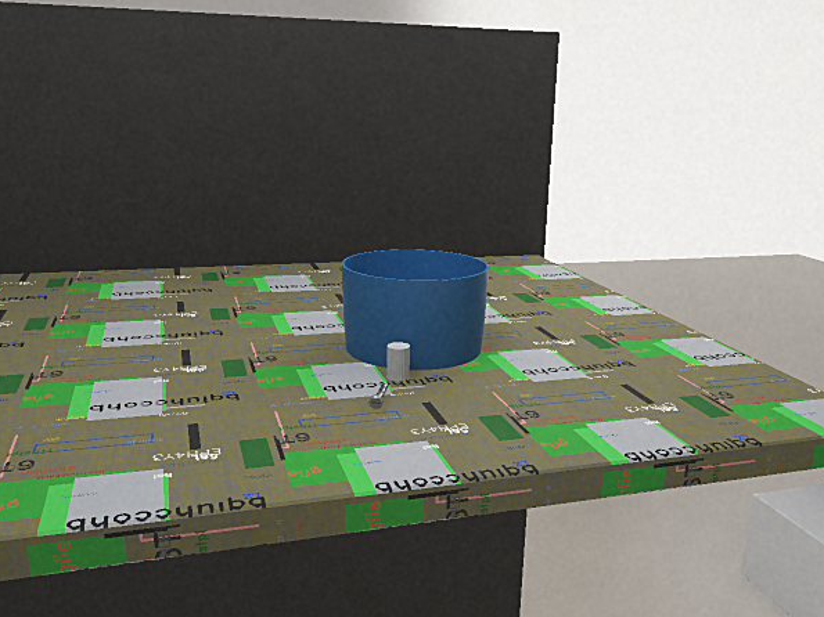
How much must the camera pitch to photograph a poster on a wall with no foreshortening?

Around 15°.

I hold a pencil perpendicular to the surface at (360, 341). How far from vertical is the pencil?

Around 86°.

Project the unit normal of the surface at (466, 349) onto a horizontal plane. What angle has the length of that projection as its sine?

Around 85°.

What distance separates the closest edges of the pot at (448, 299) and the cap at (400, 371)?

Around 9mm.

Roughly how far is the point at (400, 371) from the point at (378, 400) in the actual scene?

Around 73mm.

